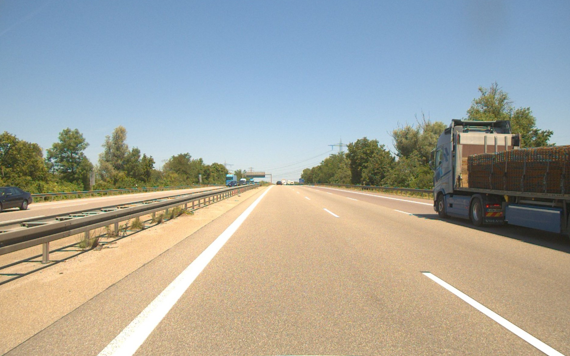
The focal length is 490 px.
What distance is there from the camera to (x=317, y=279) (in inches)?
295

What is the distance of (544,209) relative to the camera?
1300 cm

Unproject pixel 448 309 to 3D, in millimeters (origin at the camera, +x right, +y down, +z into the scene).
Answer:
(1942, 1490, 5803)

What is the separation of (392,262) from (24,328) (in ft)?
20.3

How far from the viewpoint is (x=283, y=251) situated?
10314mm

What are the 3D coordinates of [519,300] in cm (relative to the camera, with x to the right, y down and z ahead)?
(303, 151, 631)

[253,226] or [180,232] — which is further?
[253,226]

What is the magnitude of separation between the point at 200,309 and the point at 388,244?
268 inches

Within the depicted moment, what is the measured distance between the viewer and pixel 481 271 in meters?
8.25

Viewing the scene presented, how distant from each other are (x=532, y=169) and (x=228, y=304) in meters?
11.1

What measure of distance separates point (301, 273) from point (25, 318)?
402cm

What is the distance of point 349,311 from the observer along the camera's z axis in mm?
5685

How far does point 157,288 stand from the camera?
6.74m

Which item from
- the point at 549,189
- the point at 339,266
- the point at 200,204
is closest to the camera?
the point at 339,266

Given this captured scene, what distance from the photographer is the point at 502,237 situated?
13431 mm

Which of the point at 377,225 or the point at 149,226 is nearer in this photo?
the point at 149,226

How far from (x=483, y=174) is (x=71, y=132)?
6825 cm

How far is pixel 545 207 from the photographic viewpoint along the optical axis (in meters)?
12.9

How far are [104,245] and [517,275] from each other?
8604mm

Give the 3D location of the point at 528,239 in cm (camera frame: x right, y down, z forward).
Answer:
(654, 156, 1311)

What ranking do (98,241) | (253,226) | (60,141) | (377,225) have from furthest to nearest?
1. (60,141)
2. (377,225)
3. (253,226)
4. (98,241)

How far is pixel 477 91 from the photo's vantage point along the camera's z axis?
6058cm

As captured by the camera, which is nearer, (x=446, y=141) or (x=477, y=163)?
(x=477, y=163)
